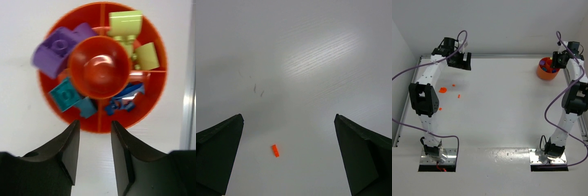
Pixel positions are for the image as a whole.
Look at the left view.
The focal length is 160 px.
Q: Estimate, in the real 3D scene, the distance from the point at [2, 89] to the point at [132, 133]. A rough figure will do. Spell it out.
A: twenty-five centimetres
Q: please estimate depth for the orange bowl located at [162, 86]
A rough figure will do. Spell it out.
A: eighteen centimetres
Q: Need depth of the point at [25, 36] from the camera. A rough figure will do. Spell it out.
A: twenty-eight centimetres
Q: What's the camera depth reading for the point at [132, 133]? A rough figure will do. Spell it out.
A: twenty-eight centimetres
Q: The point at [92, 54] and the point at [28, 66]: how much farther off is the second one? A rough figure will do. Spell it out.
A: ten centimetres
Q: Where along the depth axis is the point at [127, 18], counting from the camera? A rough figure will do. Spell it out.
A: seventeen centimetres
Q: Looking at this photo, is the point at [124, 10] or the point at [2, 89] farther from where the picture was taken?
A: the point at [2, 89]
